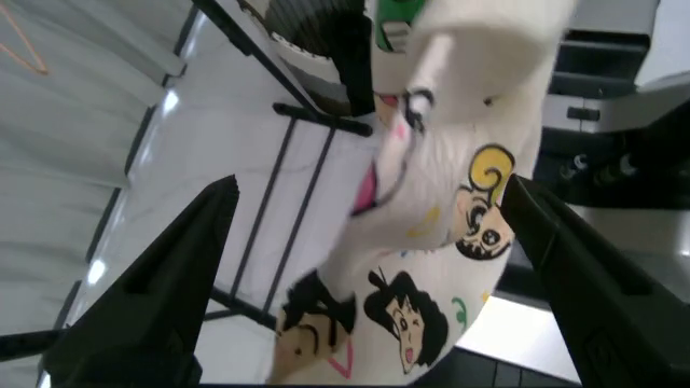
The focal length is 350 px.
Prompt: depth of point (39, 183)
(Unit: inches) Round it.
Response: 48 in

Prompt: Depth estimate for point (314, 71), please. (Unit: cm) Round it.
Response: 89 cm

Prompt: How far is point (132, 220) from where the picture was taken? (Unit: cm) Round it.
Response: 145 cm

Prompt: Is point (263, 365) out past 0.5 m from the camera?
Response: yes

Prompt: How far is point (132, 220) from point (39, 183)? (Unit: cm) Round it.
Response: 33 cm

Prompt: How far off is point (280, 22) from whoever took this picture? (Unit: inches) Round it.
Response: 34 in

